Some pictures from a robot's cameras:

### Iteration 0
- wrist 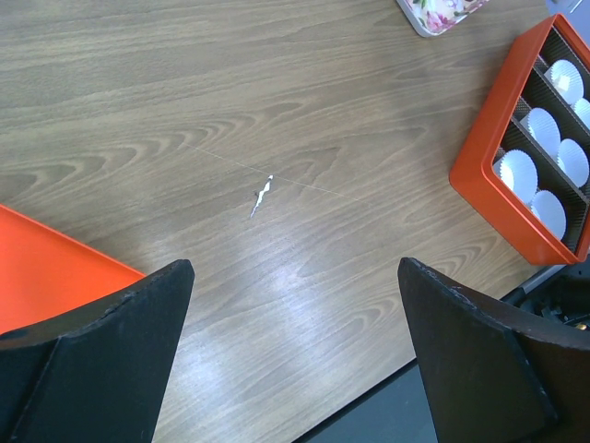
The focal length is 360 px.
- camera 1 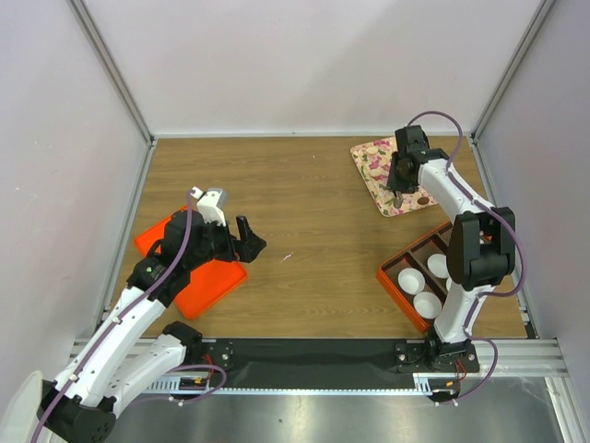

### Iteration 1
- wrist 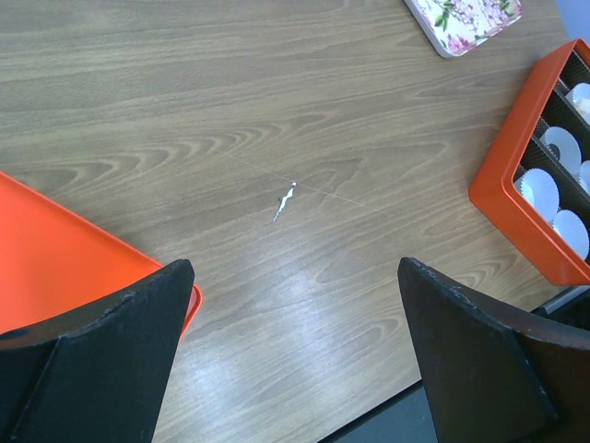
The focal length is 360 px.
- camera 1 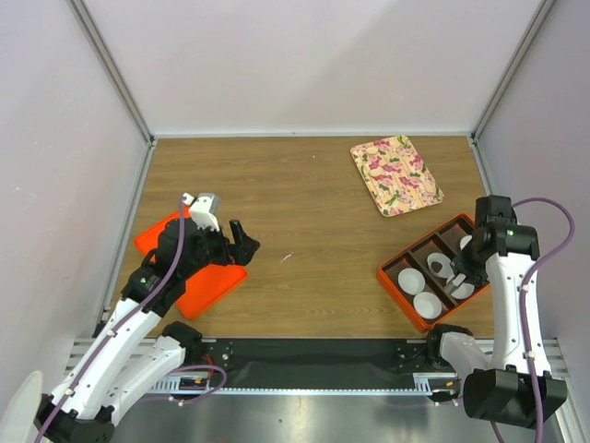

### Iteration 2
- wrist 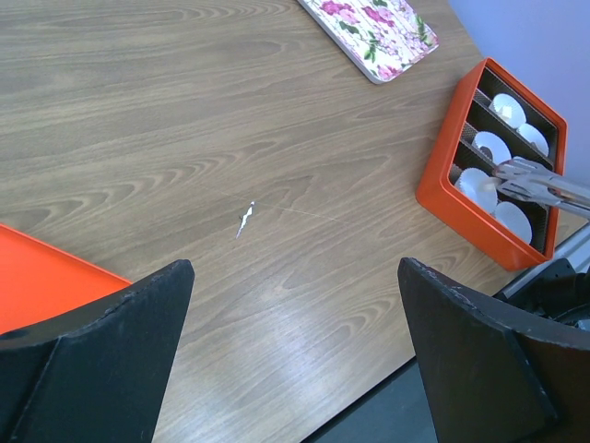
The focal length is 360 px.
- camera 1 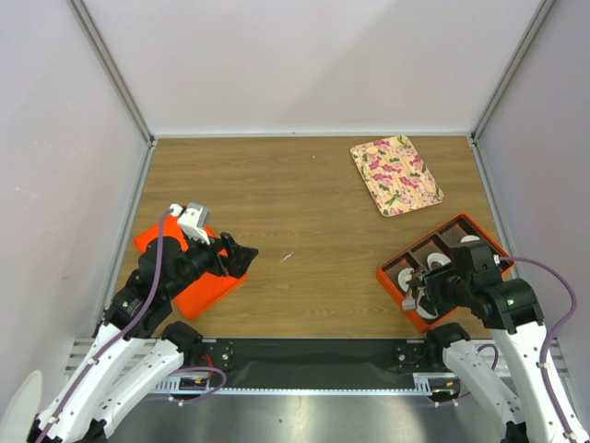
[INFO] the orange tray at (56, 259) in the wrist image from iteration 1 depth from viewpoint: 27.8 cm
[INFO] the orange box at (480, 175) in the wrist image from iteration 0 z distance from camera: 42.4 cm
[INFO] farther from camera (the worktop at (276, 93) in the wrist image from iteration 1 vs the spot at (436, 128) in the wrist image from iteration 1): the spot at (436, 128) in the wrist image from iteration 1
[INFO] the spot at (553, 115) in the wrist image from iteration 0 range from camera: 53.0 cm
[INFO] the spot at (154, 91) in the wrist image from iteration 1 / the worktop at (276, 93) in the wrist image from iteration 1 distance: 12.2 cm
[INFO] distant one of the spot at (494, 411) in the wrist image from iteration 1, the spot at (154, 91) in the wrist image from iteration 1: the spot at (154, 91) in the wrist image from iteration 1
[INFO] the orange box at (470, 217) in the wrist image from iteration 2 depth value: 48.4 cm
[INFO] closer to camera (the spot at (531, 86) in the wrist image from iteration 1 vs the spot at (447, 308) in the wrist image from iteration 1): the spot at (447, 308) in the wrist image from iteration 1
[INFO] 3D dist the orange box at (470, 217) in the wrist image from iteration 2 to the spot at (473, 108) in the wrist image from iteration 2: 21.3 cm
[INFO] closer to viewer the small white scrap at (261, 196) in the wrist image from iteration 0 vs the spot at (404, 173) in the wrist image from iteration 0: the small white scrap at (261, 196) in the wrist image from iteration 0
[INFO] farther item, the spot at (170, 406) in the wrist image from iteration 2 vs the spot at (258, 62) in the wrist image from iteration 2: the spot at (258, 62) in the wrist image from iteration 2
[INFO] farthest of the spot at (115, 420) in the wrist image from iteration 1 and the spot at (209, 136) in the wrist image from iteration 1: the spot at (209, 136) in the wrist image from iteration 1
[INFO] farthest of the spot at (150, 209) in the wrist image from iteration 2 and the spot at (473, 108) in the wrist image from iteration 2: the spot at (473, 108) in the wrist image from iteration 2
